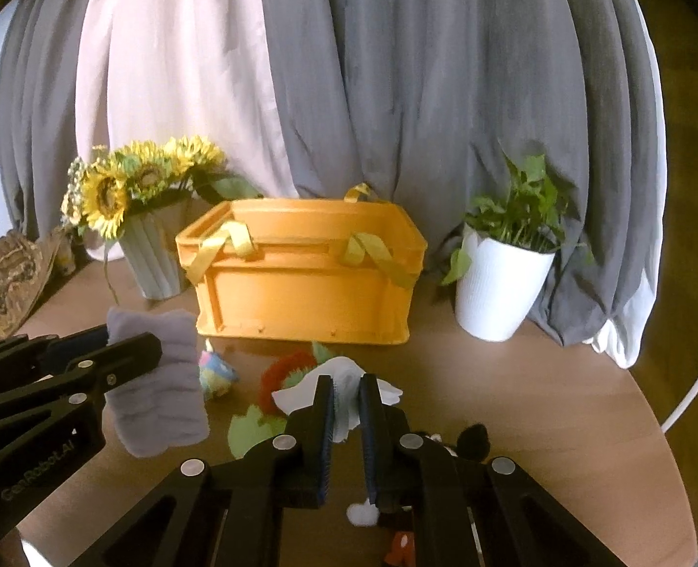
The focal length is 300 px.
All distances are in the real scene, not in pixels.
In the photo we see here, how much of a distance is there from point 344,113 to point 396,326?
1.054 ft

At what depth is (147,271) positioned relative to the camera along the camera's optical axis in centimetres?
39.9

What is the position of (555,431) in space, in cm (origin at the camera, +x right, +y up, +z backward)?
(24.3, -16.8, -25.9)

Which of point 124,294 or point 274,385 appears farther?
point 124,294

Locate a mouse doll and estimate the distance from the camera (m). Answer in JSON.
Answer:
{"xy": [404, 549], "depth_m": 0.142}

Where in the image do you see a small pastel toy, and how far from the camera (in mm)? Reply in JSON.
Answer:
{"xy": [217, 369], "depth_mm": 277}

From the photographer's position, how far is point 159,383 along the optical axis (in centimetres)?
12.9

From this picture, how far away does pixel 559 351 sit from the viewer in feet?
1.270

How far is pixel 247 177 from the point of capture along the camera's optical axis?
484 millimetres

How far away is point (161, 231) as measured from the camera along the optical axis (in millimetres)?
375

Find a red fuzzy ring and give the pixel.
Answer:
(287, 372)

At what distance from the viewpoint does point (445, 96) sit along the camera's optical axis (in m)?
0.349

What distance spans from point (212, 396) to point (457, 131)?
464mm

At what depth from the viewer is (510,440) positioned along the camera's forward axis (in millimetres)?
256

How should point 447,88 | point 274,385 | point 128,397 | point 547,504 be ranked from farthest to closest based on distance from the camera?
point 447,88 > point 274,385 > point 128,397 > point 547,504

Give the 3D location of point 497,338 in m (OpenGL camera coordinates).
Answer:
(0.219, -0.078, -0.400)

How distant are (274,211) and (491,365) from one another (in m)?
0.390

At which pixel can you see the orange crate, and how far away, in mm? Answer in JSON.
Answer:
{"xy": [302, 279], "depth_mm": 333}

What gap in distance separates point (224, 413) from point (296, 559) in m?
0.165

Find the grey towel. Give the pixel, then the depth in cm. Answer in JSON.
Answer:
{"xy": [160, 387], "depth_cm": 13.0}

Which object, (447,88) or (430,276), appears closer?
(447,88)

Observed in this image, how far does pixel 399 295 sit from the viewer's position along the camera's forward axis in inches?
13.96
